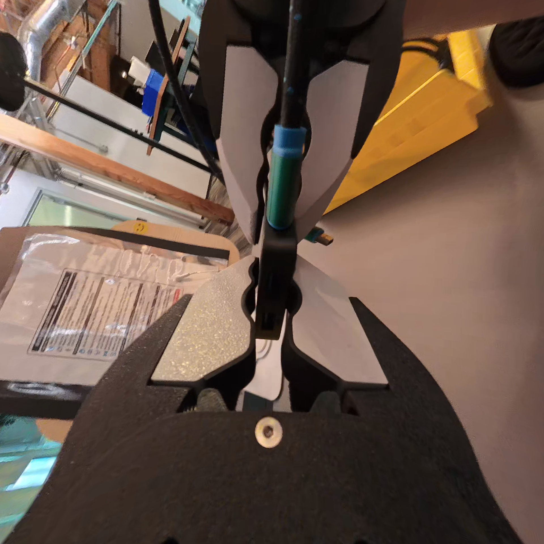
<question>Work out how far the green HDMI plug @ (282, 188) is from the grey table @ (441, 294). Use millimeters.</question>
<answer>249 mm.</answer>
<question>the depth at point (302, 237) (millimeters)?</question>
<answer>128 mm.</answer>
<question>Guess how far the grey table @ (441, 294) is from the lens. Use millimeters.</question>
<answer>247 mm.</answer>
<question>What's the distance to the yellow bin @ (412, 123) from the camera position (millimeters)?</question>
<answer>251 mm.</answer>
<question>The black switch @ (275, 288) and point (543, 102): which of them is farther from the lens?</question>
<answer>Point (543, 102).</answer>
<question>Distance of the green HDMI plug @ (282, 188) from the lens (millimeters)?</question>
<answer>84 mm.</answer>
